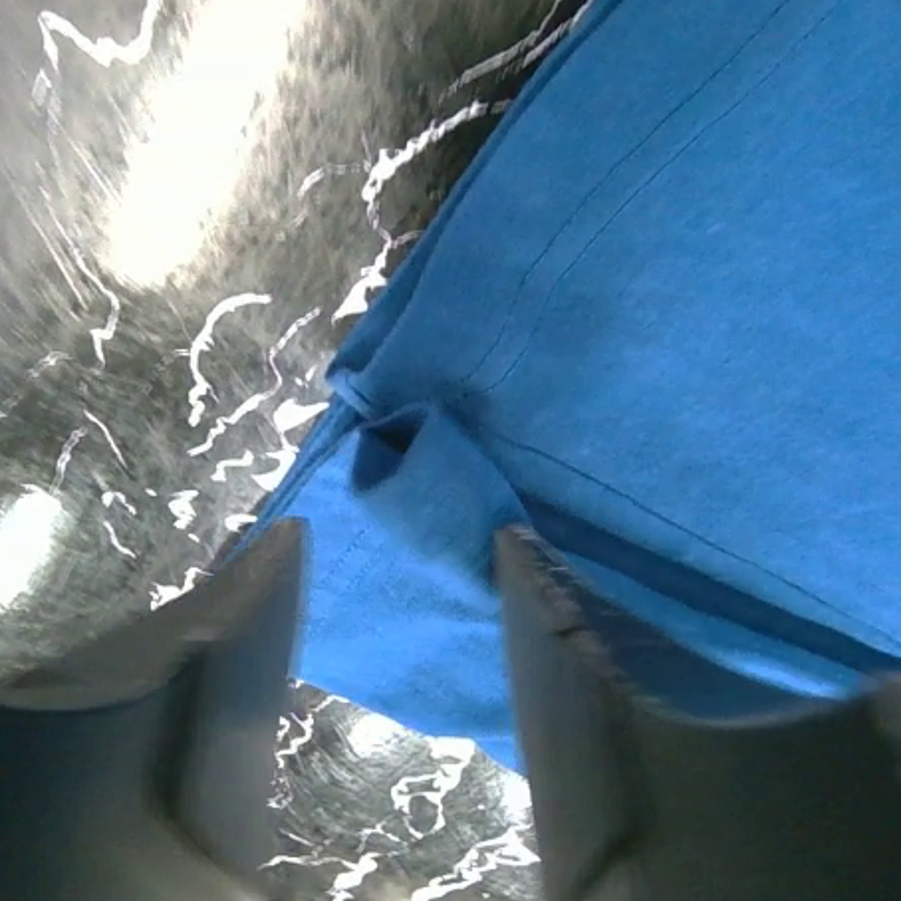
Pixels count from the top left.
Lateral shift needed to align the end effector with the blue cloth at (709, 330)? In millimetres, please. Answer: Right: 62 mm
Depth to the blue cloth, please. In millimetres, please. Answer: ~155 mm
